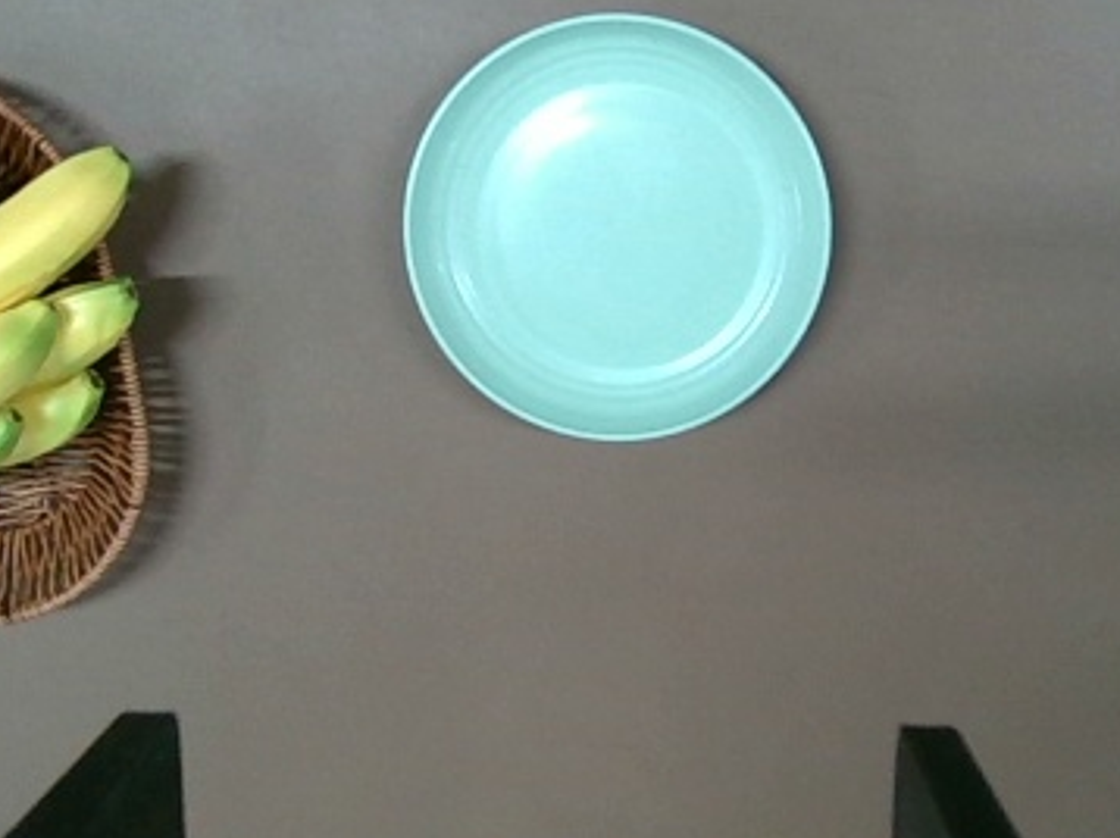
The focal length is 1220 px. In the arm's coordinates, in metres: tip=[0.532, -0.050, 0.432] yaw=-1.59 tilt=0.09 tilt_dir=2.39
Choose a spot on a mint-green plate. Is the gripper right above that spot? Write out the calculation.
Mint-green plate: pixel (617, 195)
Where the gripper would land: (647, 327)
Error right in the image ≈ -0.013 m
Error up in the image ≈ 0.064 m
Image right, in the arm's axes = (cos(yaw), sin(yaw)) = (cos(-1.59), sin(-1.59)) = (-0.019, -1.000)
Image up, in the arm's axes = (-sin(yaw), cos(yaw)) = (1.000, -0.019)
Move = error right × image right + error up × image up = -0.013 × (-0.019, -1.000) + 0.064 × (1.000, -0.019) = (0.064, 0.012) m
Goal = tip + move = (0.532, -0.050) + (0.064, 0.012) = (0.596, -0.038) m
Length of the move = √(0.064² + 0.012²) = 0.065 m
Lined up (within 0.02 m)? 0.065 ≥ 0.02, so no
